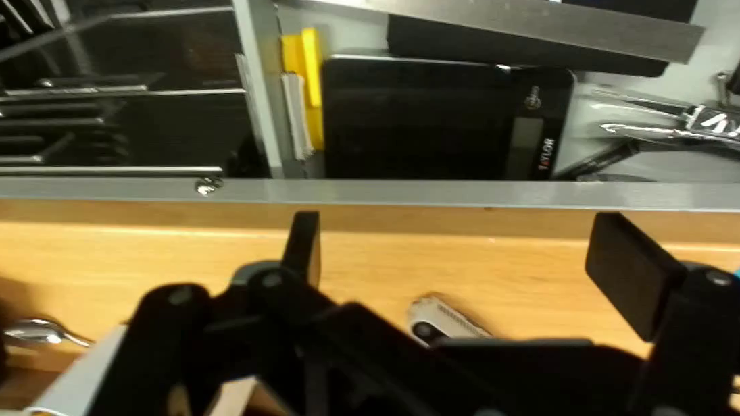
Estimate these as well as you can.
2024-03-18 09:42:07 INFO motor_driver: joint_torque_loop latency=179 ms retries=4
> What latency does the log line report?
179 ms
> I need to know: is the glossy black scale at (419, 117) over 1000 mm from the camera? Yes or no?
no
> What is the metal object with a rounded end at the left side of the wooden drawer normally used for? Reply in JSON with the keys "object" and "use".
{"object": "spoon", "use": "eating, stirring or serving food"}
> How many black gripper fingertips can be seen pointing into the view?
Two
> Quick one: the spot at (200, 218) nearer the lens than the spot at (286, 134)? Yes or no?
yes
> How far are the glossy black scale at (419, 117) and the spot at (200, 218) from each other? Reply in plain English.
Somewhere around 189 mm.
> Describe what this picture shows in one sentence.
A black robot gripper is held over an open wooden drawer, with a grey-edged compartment behind it holding a black Taylor device, something yellow and some metal utensils.
